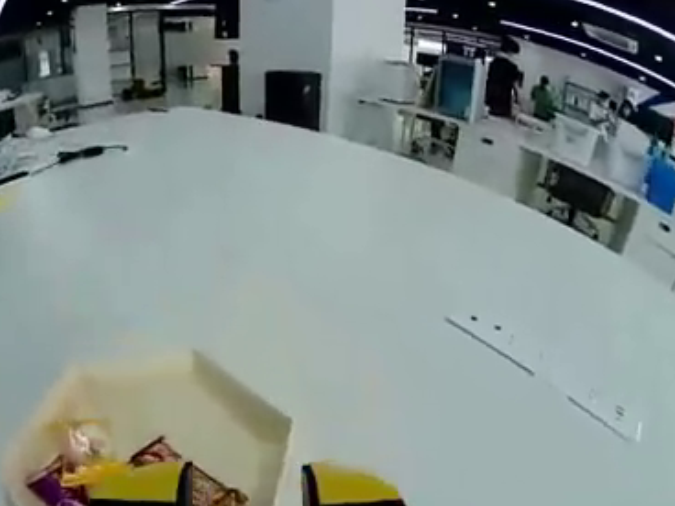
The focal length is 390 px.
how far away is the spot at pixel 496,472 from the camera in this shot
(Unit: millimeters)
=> 273 mm
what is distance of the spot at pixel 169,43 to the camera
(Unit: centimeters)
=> 564.4 cm
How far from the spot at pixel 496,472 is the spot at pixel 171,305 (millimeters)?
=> 374 mm
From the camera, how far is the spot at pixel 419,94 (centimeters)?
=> 254.3 cm
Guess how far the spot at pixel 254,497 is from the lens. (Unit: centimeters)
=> 22.1 cm
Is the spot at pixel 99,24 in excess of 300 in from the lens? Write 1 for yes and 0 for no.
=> 0
